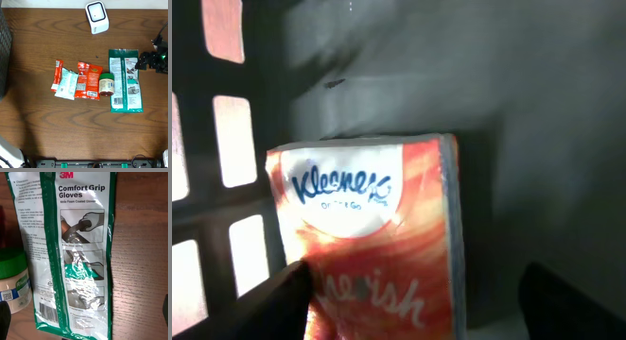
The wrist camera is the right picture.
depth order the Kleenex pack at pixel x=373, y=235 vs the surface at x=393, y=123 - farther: The surface at x=393, y=123.
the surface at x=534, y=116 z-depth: 10 cm.
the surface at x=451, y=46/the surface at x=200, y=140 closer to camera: The surface at x=200, y=140.
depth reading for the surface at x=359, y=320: 8 cm.
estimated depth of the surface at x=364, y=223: 8 cm.
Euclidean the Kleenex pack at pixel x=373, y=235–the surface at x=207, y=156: 5 cm.
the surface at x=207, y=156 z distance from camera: 8 cm.
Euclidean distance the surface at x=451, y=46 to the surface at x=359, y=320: 9 cm.
